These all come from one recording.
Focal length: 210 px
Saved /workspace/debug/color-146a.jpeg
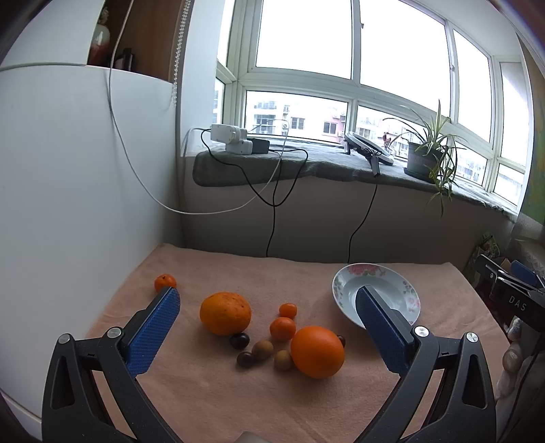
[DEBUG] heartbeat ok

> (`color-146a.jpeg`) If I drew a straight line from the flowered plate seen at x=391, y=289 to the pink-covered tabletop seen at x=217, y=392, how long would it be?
The 3D distance between the flowered plate seen at x=391, y=289 and the pink-covered tabletop seen at x=217, y=392 comes to 358 mm.
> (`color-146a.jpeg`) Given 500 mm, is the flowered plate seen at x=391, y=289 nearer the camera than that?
yes
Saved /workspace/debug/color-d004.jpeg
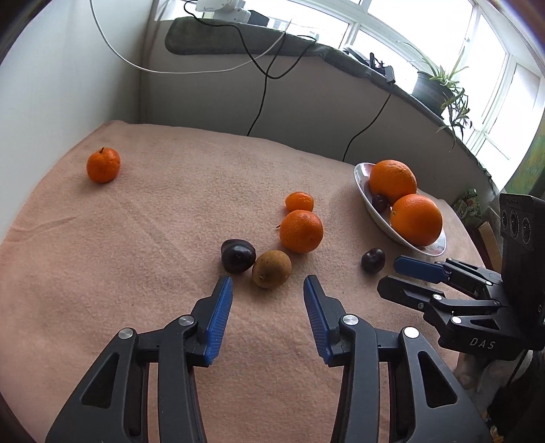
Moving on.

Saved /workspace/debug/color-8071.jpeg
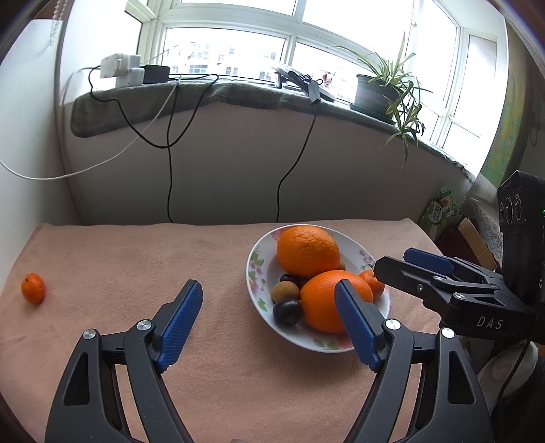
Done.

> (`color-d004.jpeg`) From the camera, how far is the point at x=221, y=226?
The distance between the camera and the point at x=221, y=226 comes out to 179 mm.
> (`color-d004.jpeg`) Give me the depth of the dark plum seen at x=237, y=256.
In camera coordinates, the dark plum seen at x=237, y=256 has a depth of 144 mm.
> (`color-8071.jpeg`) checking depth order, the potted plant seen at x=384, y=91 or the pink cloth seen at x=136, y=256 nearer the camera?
From the camera's viewpoint, the closer of the potted plant seen at x=384, y=91 and the pink cloth seen at x=136, y=256 is the pink cloth.
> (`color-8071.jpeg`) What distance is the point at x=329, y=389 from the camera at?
Measured from the camera, the point at x=329, y=389 is 151 mm away.
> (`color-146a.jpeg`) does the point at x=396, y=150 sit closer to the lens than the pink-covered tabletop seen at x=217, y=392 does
no
